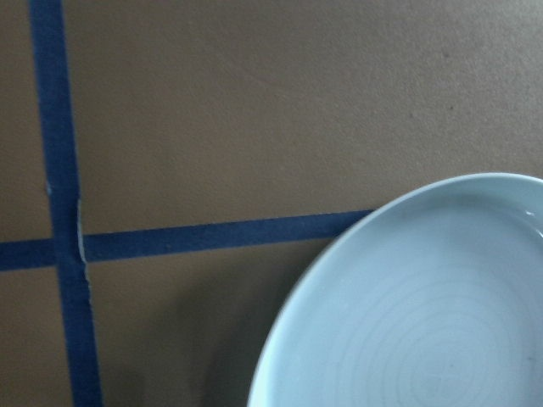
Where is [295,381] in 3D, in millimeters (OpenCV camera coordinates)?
(10, 69, 162)

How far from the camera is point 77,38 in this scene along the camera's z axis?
0.131 metres

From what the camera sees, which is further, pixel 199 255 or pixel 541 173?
pixel 541 173

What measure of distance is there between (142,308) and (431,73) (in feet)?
0.481

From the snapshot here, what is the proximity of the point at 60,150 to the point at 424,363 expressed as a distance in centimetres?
17.2

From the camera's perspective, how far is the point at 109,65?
0.134 m

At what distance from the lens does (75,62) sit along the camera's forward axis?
0.132 meters

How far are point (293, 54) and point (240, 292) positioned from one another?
0.305 feet

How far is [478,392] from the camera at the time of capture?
18.9 centimetres

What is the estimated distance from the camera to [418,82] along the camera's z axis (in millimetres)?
162

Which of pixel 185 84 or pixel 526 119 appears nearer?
pixel 185 84

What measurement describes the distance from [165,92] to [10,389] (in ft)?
0.387

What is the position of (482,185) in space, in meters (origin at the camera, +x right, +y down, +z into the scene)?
(0.089, -0.011, 0.167)

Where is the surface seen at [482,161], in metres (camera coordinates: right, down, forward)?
(0.093, -0.022, 0.175)

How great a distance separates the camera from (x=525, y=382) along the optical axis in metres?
0.193

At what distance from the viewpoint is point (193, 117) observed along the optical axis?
0.143 metres

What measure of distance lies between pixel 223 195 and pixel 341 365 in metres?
0.088

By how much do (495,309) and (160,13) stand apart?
0.613ft

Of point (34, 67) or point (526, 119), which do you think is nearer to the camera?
point (34, 67)

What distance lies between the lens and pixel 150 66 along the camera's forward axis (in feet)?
0.450

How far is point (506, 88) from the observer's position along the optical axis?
173 millimetres
